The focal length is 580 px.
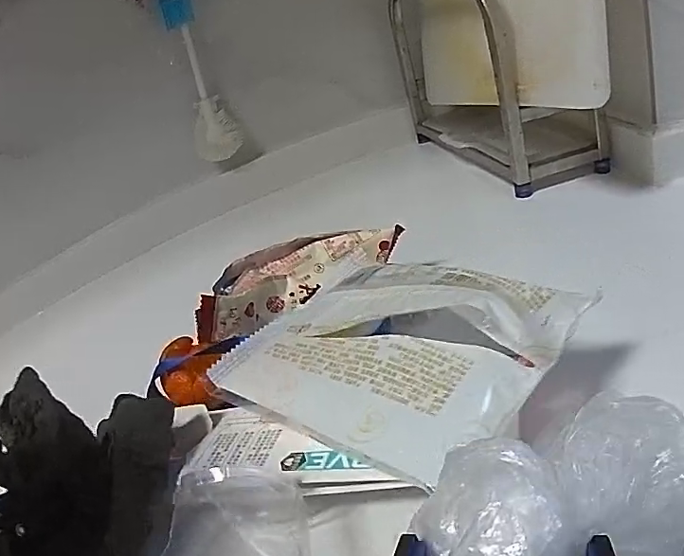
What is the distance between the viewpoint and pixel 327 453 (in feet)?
0.678

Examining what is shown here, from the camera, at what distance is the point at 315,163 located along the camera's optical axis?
0.588m

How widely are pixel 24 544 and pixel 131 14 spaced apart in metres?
0.466

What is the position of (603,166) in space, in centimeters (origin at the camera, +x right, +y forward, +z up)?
(19.0, 40.7, 9.2)

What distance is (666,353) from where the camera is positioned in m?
0.225

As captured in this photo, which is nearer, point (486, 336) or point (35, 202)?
point (486, 336)

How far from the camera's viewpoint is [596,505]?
11.3 cm

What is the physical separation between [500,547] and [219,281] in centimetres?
22.2

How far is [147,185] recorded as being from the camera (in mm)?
562

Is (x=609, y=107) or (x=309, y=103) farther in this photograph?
(x=309, y=103)

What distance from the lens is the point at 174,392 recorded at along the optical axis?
284 millimetres

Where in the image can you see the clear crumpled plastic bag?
[557, 505]

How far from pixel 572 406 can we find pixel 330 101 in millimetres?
437

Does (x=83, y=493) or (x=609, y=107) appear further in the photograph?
(x=609, y=107)

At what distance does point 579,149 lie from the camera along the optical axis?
405 mm

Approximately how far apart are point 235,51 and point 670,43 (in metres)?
0.375

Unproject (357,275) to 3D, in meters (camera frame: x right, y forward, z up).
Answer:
(0.007, 0.275, 0.001)

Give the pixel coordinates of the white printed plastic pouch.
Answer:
(405, 365)

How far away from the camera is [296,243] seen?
0.329 metres
